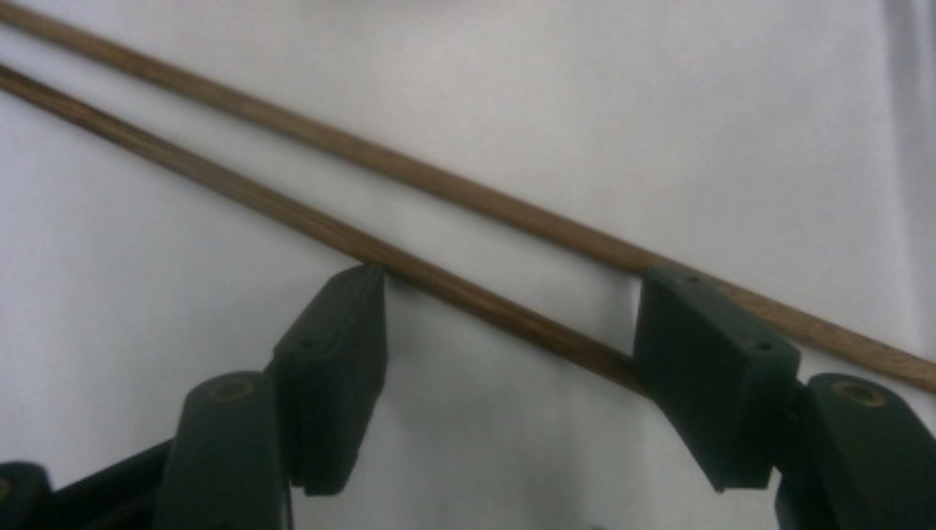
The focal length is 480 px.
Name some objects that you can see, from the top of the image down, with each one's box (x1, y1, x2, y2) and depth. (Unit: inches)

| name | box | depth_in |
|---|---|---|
| brown wooden stick | [0, 2, 936, 393] | 4.3 |
| brown wooden stick | [0, 64, 642, 393] | 4.3 |

